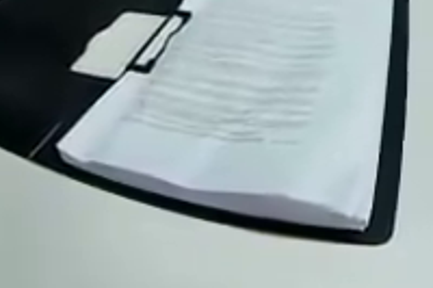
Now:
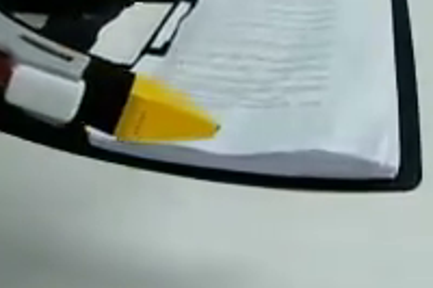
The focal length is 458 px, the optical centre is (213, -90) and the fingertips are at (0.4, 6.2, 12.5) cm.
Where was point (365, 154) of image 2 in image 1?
[335, 204]
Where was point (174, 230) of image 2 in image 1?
[145, 260]
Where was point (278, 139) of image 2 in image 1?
[247, 178]
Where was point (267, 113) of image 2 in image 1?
[240, 148]
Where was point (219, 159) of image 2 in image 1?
[187, 192]
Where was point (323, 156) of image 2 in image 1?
[292, 201]
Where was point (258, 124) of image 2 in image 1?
[229, 159]
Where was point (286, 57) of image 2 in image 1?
[271, 86]
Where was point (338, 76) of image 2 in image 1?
[322, 112]
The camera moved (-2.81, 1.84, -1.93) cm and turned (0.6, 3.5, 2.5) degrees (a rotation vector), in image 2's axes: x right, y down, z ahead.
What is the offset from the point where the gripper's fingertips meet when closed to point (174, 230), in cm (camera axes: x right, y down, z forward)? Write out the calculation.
Match in image 1: (145, 260)
Lens distortion: too large to triangulate
Depth ≈ 22.0 cm
Right of the camera ≈ -2.3 cm
Down from the camera ≈ 18.7 cm
Offset = (right, down, depth) - fingertips = (-2.3, 18.7, 22.0) - (0.4, 6.2, 12.5) = (-2.7, 12.5, 9.5) cm
Between the fingers? no
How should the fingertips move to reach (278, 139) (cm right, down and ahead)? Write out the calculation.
Match in image 1: (247, 178)
Lens distortion: large, but it mostly cancels out here
Without the rotation = (247, 178) rotated by (-0.6, -3.5, -2.5) degrees = (231, 182)
Parallax in x = 231 - 278 = -47 px
Pixels from centre = 231 - 213 = 18 px
Depth = (focal length · move right - pixels from centre · move ahead) / parallax = (458 · (-2.81) - 18 · (-1.93)) / (-47) = (-1286.98 - (-34.74)) / (-47) = -1252.24 / (-47) = 26.6 cm
Right of the camera ≈ 4.2 cm
Down from the camera ≈ 14.7 cm
Offset = (right, down, depth) - fingertips = (4.2, 14.7, 26.6) - (0.4, 6.2, 12.5) = (3.8, 8.5, 14.1) cm
Between the fingers? no
